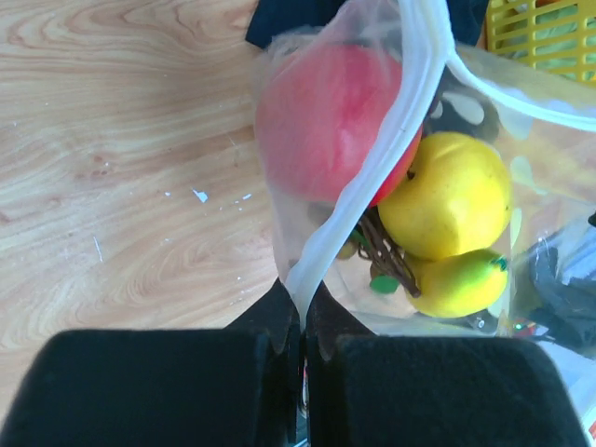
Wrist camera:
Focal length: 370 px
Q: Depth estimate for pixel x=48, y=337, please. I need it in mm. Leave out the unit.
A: 291
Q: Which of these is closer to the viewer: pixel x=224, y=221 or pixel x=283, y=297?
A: pixel x=283, y=297
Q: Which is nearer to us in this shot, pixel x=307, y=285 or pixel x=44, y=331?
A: pixel x=307, y=285
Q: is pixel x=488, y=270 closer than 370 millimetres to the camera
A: yes
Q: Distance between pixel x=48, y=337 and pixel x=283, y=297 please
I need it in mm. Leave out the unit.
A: 282
